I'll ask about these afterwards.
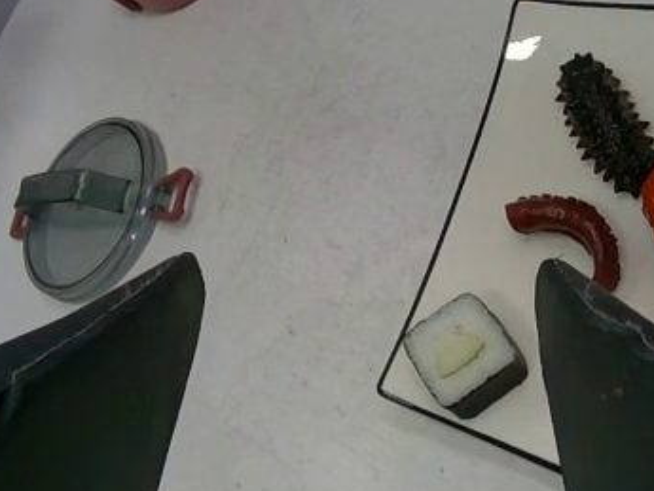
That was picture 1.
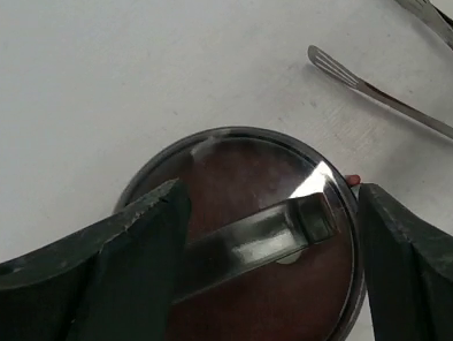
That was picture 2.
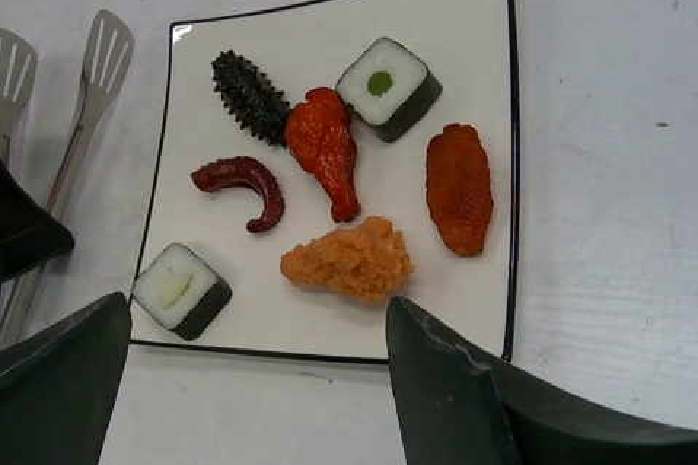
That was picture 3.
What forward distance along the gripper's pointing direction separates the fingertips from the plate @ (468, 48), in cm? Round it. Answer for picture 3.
20 centimetres or so.
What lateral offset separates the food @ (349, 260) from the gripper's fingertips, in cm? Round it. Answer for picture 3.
4 centimetres to the right or so.
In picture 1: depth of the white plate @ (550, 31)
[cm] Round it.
Somewhere near 40 centimetres.
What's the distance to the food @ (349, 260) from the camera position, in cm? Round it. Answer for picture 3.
That's 26 centimetres.
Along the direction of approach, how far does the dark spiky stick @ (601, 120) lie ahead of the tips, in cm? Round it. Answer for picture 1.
16 centimetres or so.
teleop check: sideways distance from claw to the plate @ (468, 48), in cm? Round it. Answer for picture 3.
Probably 11 centimetres to the right.
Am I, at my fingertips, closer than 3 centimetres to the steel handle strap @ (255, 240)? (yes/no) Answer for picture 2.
No.
